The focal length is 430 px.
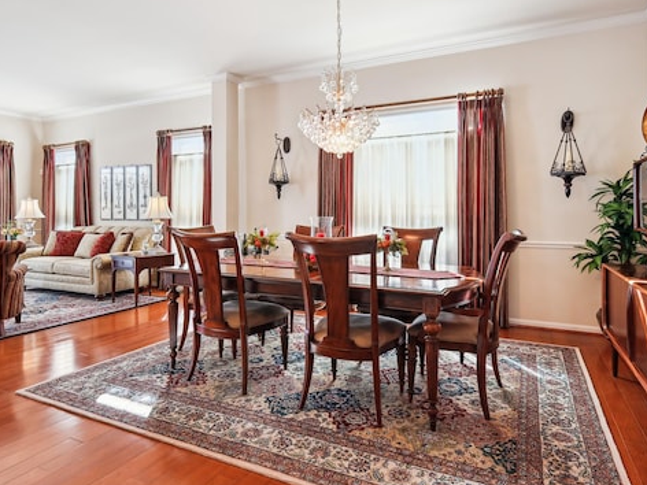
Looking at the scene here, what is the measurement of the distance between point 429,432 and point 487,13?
3.54 m

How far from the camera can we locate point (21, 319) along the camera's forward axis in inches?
180

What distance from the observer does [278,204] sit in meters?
5.51

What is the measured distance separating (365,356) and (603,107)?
334 centimetres

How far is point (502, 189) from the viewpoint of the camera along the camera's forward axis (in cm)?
413

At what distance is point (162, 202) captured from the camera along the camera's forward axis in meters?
5.98

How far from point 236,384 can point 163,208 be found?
149 inches

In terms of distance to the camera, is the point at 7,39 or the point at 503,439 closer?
the point at 503,439

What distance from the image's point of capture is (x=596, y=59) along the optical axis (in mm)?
3833

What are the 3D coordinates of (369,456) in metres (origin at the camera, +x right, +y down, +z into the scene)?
(0.21, 0.97, 1.94)

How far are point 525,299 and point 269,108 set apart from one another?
12.3 ft

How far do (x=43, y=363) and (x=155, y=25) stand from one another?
3125 mm

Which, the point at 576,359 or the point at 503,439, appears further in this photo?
the point at 576,359

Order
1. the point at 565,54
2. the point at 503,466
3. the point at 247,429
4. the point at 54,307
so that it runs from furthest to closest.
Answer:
the point at 54,307, the point at 565,54, the point at 247,429, the point at 503,466

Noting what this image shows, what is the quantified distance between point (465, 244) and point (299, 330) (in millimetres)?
1864

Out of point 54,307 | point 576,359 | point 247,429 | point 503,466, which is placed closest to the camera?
point 503,466

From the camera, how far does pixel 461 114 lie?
14.1 ft

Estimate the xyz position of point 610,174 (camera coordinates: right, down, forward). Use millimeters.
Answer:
(2604, -614, 3799)

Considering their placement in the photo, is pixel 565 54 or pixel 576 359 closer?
pixel 576 359

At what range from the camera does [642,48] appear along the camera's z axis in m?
3.69

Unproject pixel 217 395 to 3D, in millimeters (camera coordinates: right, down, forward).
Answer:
(-633, 918, 2633)

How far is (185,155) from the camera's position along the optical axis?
21.3 feet

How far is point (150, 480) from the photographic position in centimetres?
182
